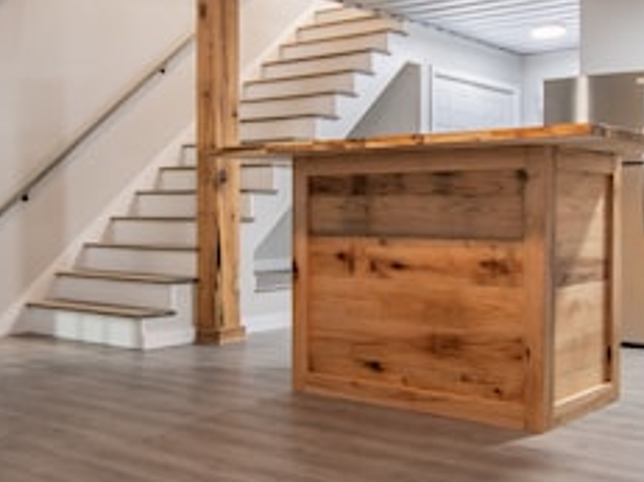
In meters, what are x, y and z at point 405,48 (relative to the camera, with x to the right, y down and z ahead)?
(0.79, -1.76, 7.69)

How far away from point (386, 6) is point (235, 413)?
4659 millimetres

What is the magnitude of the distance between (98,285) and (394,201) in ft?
9.83

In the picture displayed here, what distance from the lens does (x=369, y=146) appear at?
133 inches

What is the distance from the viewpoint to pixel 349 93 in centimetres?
652

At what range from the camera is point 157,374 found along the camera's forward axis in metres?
4.41

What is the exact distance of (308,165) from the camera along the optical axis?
12.7 ft

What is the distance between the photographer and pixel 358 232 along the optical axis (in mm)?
3715

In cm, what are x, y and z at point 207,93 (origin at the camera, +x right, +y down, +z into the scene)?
(-72, -96, 558)

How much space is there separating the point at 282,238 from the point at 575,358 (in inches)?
183

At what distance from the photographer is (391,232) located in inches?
142

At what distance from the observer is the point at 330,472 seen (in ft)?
8.86

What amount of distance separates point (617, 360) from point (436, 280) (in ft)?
3.02

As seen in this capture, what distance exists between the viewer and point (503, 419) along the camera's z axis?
3248mm

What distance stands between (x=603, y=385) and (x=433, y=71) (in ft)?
16.6

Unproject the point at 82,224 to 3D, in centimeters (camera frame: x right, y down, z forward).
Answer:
(-175, -13, 648)

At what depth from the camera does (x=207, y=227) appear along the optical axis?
5.51 metres
